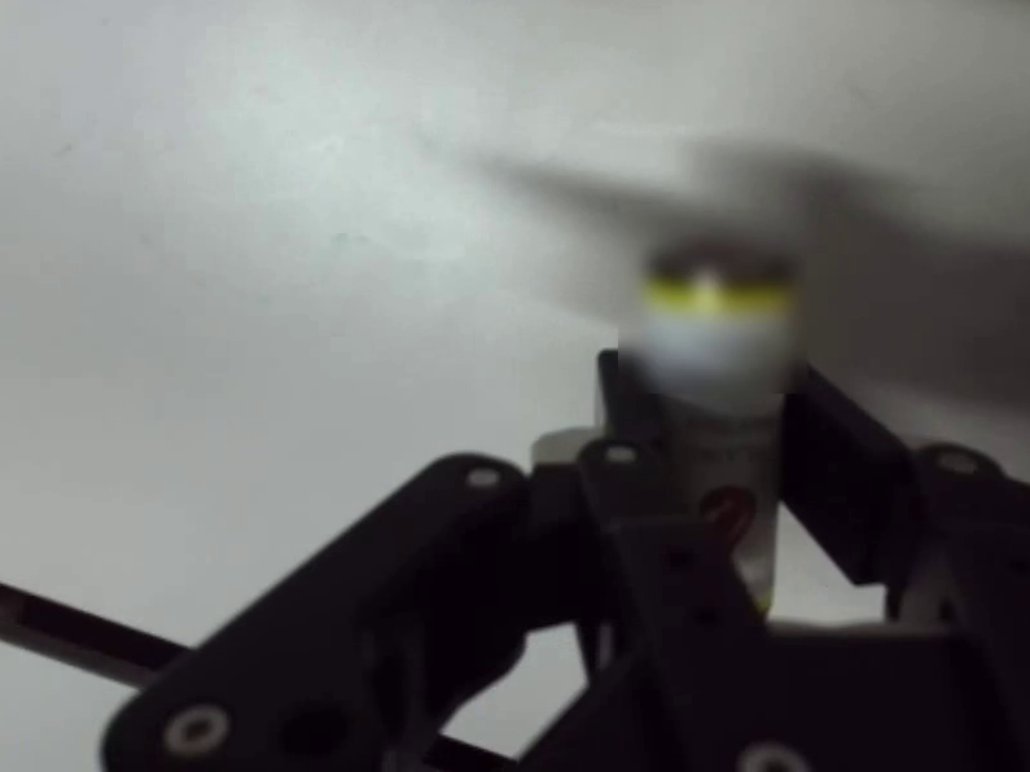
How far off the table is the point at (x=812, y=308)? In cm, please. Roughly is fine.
0 cm

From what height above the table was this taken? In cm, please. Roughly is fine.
22 cm

